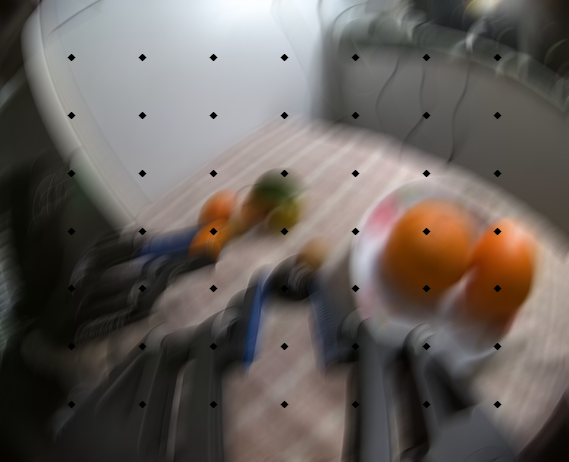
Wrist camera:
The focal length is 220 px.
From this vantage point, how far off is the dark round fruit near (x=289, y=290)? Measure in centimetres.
about 11.1 cm

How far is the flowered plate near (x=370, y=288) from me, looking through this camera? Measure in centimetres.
about 14.8 cm

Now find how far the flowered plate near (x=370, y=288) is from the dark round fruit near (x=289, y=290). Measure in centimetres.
about 7.2 cm

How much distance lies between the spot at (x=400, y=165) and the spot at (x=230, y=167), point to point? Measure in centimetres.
about 26.6 cm

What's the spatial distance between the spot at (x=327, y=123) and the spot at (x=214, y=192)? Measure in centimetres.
about 46.8 cm

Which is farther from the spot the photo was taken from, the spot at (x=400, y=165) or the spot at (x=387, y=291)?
the spot at (x=400, y=165)

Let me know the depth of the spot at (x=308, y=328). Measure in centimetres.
about 16.2 cm

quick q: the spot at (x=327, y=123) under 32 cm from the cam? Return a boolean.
false

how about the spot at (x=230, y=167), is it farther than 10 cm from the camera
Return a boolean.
true

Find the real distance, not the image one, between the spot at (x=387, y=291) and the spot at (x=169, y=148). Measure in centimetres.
about 39.2 cm

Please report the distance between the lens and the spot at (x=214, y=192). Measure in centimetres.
about 31.1 cm

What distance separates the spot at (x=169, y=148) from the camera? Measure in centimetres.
about 33.9 cm

